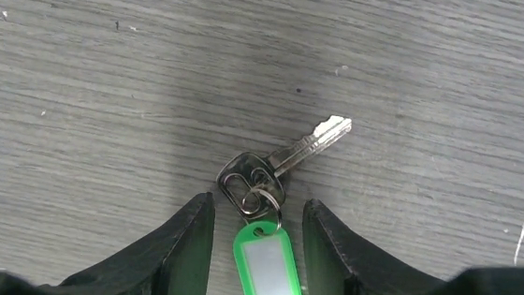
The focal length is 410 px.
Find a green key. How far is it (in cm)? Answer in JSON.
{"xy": [262, 244], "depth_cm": 14.9}
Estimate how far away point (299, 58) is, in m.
0.139
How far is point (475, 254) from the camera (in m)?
0.157
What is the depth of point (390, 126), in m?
0.145
